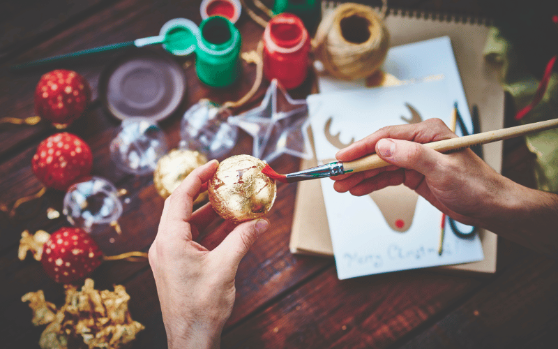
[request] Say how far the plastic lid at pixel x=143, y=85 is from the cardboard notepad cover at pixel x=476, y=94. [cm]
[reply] 34.2
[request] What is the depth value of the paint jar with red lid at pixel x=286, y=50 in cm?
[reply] 36.5
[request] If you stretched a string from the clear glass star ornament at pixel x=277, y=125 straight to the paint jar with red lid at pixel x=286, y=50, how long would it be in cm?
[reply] 7.4
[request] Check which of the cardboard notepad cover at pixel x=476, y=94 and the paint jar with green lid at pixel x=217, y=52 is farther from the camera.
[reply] cardboard notepad cover
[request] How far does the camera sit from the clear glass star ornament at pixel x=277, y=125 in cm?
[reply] 40.3
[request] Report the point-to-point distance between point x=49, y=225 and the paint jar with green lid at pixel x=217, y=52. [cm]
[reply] 22.9
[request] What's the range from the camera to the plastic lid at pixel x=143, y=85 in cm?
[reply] 39.8
